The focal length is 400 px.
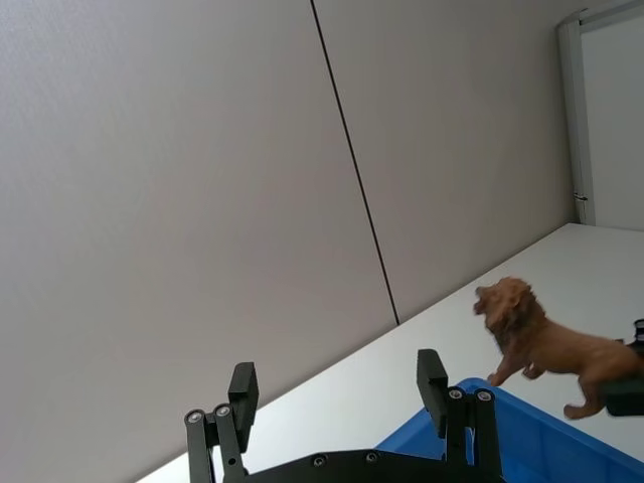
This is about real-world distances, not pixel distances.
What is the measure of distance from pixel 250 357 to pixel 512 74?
0.589 metres

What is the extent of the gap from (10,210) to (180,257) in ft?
0.536

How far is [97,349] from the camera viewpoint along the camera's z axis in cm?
42.3

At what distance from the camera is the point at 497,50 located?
61.2 cm

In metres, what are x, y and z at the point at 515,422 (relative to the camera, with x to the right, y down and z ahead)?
(0.158, 0.154, 0.324)

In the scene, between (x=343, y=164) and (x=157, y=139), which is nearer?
(x=157, y=139)

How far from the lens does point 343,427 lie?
0.441 metres

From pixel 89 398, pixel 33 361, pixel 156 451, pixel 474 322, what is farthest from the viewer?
pixel 474 322

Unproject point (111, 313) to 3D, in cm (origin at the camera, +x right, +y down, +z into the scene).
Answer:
(-23.0, 8.4, 42.6)

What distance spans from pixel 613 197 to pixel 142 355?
75.5 cm

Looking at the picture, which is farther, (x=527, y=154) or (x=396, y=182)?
(x=527, y=154)

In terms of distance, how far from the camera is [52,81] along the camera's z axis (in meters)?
0.376

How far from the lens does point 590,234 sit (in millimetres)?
686

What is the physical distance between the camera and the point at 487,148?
25.06 inches

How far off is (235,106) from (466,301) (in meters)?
0.436

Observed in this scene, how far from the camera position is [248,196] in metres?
0.478

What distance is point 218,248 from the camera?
0.470 metres

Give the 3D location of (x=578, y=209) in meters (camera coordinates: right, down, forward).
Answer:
(0.470, -0.047, 0.726)

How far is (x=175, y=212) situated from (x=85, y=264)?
0.105m

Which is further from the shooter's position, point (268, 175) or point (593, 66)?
point (593, 66)

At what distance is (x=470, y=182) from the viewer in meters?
0.632

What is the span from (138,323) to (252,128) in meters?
0.258

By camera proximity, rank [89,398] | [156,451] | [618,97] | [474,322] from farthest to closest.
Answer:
[618,97], [474,322], [156,451], [89,398]
